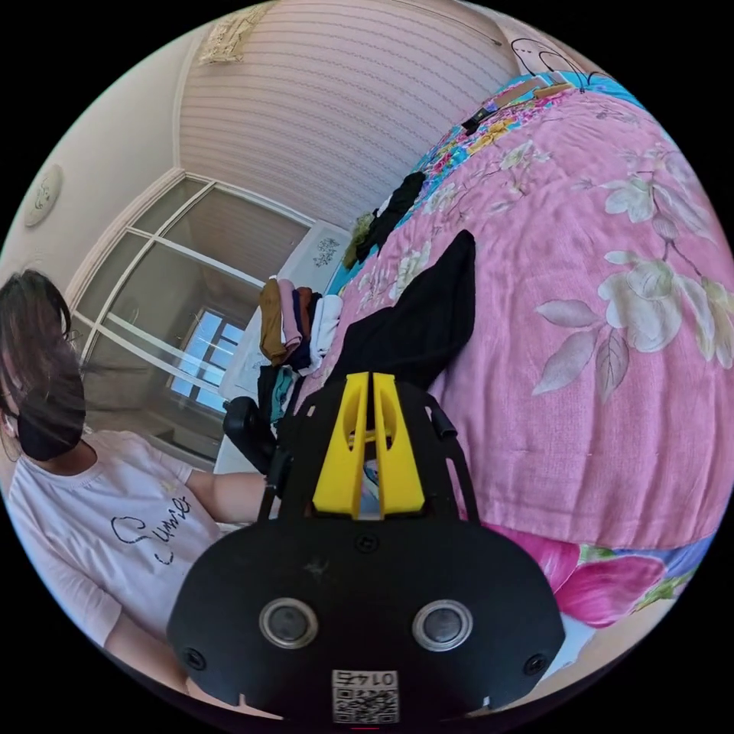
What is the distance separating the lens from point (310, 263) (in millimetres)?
1602

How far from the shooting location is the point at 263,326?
0.813m

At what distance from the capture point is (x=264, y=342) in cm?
80.1

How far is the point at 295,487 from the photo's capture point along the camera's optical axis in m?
0.061

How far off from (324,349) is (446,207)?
598mm

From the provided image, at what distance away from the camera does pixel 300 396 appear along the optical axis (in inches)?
36.60

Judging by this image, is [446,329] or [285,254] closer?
[446,329]

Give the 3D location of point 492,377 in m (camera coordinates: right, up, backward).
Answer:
(0.104, -0.003, -0.158)

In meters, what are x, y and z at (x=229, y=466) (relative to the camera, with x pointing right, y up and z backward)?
(-0.984, -0.661, -1.273)

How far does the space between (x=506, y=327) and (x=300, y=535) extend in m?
0.202

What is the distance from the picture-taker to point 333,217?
168.9cm

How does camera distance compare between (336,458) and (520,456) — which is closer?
(336,458)

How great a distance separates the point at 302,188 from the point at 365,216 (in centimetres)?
88.2

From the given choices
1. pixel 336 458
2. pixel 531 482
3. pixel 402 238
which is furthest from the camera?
pixel 402 238

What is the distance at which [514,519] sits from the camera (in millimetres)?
105

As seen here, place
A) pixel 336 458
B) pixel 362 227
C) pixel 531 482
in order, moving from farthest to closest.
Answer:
1. pixel 362 227
2. pixel 531 482
3. pixel 336 458

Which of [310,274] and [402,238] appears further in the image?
[310,274]

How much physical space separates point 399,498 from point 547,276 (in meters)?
0.205

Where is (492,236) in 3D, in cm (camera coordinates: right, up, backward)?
(16.6, 18.1, -21.9)

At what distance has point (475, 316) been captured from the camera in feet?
0.645

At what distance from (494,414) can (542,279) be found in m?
0.127

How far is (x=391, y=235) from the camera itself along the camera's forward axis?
2.225 ft

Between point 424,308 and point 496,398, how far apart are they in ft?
0.539
